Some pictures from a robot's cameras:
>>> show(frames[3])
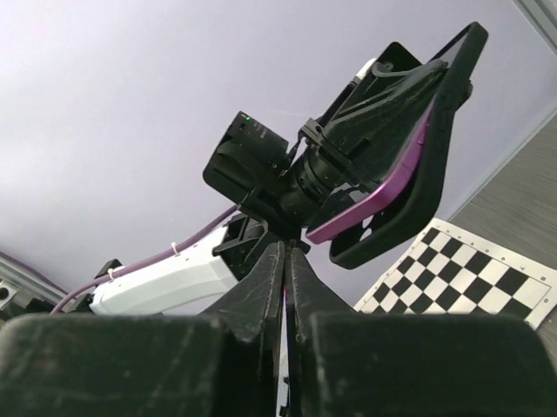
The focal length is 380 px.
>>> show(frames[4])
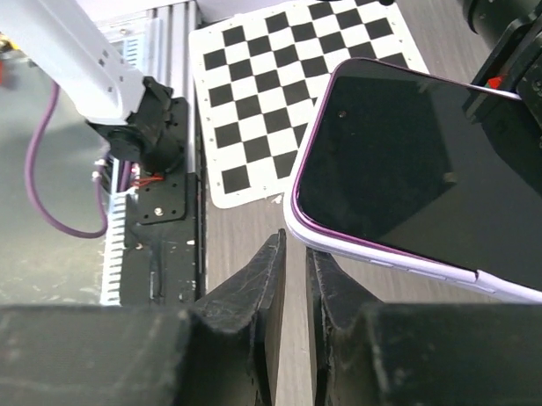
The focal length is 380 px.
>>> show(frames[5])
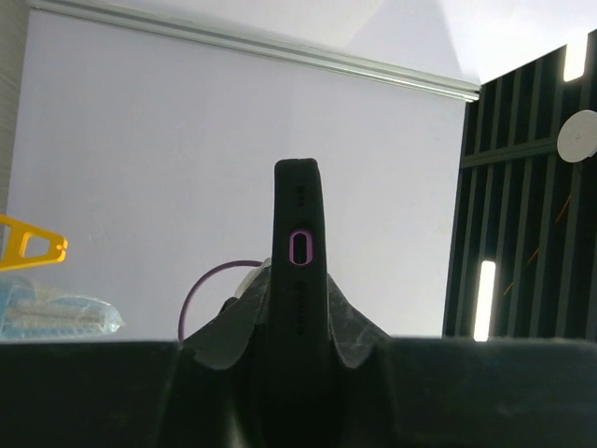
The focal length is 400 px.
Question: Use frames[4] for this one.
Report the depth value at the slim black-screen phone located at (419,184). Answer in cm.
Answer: 12.6 cm

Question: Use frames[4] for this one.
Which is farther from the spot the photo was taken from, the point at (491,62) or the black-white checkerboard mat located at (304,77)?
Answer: the black-white checkerboard mat located at (304,77)

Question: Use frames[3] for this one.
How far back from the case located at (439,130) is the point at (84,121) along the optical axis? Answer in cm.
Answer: 53.5 cm

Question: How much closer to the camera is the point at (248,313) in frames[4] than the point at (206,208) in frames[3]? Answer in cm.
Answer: 68.4 cm

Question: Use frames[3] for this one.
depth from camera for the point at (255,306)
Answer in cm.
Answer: 8.5 cm

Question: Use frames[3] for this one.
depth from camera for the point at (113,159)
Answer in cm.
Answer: 71.8 cm

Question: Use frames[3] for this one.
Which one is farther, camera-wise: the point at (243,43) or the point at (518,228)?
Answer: the point at (243,43)

